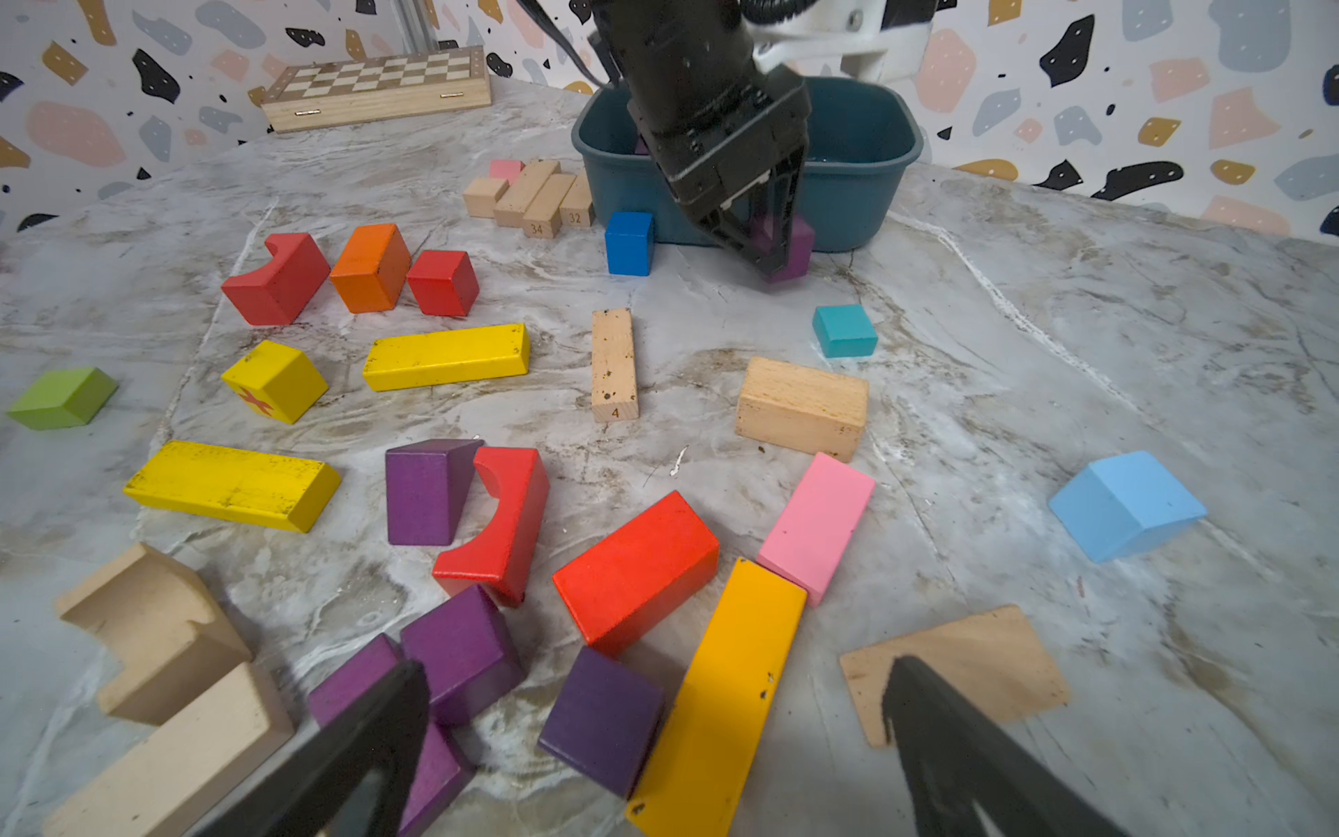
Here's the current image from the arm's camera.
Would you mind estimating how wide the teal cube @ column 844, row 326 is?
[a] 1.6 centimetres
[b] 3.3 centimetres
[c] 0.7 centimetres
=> [b] 3.3 centimetres
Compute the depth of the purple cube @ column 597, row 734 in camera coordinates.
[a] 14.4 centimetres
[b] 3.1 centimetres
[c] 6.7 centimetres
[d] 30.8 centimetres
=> [a] 14.4 centimetres
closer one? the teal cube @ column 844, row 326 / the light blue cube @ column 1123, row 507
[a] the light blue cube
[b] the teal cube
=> [a] the light blue cube
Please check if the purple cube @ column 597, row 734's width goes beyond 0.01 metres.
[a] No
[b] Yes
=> [b] Yes
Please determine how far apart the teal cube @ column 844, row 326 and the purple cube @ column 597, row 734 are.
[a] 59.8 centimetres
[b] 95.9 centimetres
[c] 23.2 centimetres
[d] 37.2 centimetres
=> [c] 23.2 centimetres
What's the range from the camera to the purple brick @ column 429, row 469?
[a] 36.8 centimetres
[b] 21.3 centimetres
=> [b] 21.3 centimetres
